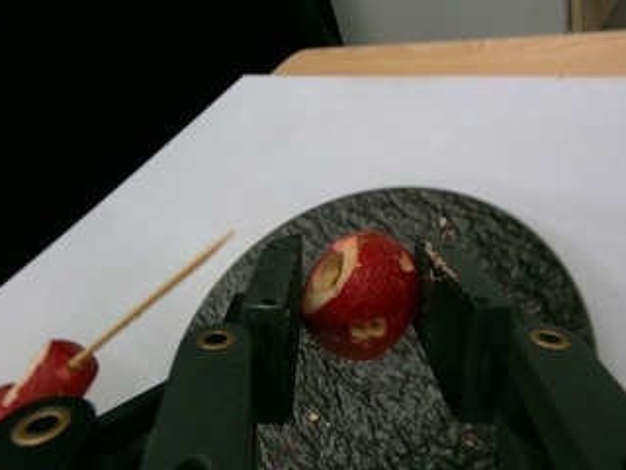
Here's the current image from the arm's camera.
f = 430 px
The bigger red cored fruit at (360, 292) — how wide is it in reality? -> around 2.5 centimeters
